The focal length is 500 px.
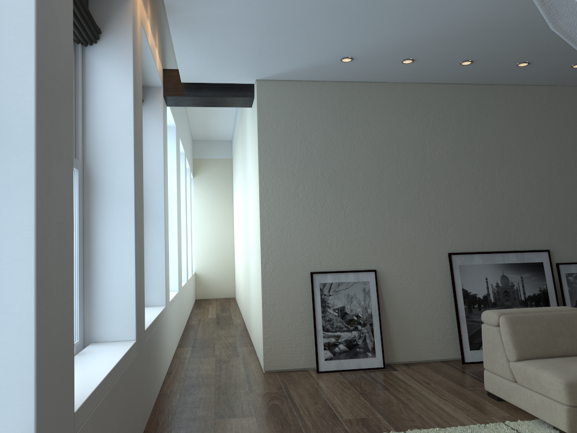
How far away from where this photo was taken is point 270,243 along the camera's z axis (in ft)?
16.8

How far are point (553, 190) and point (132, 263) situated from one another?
4.66 meters

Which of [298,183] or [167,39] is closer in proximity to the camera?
[298,183]

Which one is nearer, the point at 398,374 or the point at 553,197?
the point at 398,374

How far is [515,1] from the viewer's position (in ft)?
12.0

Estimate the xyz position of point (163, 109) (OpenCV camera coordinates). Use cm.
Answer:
(-134, -114, 535)

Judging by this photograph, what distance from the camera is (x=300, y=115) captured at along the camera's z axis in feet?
17.2

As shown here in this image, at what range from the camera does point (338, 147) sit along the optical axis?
528 cm

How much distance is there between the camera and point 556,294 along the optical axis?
542cm

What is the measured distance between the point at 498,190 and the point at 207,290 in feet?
27.3

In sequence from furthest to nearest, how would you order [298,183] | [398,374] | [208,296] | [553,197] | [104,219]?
1. [208,296]
2. [553,197]
3. [298,183]
4. [398,374]
5. [104,219]

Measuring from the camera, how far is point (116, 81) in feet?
11.0

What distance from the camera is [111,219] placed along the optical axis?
3290 millimetres

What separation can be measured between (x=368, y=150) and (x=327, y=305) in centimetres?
169

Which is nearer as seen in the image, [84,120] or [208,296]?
[84,120]

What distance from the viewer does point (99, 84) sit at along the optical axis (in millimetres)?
3332

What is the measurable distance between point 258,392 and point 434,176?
9.47 feet

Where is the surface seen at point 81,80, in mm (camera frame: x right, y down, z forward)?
(-1363, -892, 3289)

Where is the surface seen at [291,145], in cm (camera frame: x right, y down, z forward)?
(3, -74, 521)

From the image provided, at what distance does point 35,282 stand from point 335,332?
388 cm

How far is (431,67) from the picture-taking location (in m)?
4.98

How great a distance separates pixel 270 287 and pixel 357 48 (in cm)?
244

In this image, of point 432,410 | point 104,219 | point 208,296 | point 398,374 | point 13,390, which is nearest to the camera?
point 13,390
